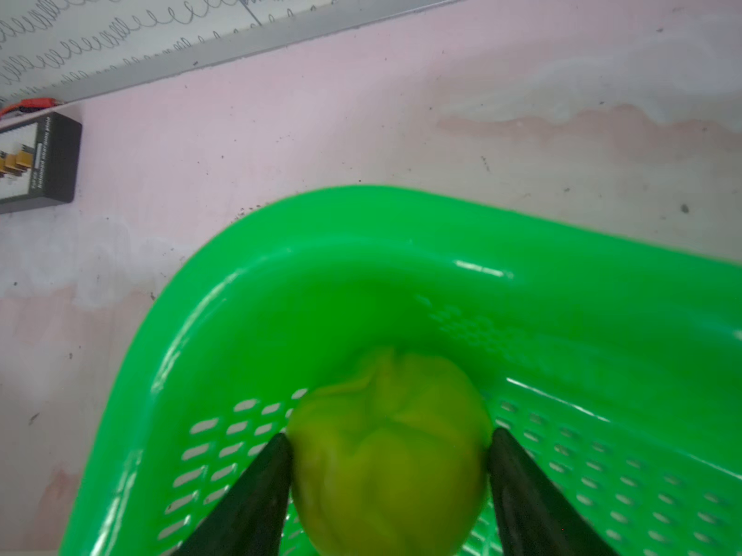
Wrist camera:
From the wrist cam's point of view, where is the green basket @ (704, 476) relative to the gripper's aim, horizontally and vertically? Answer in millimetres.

right 109; down 19

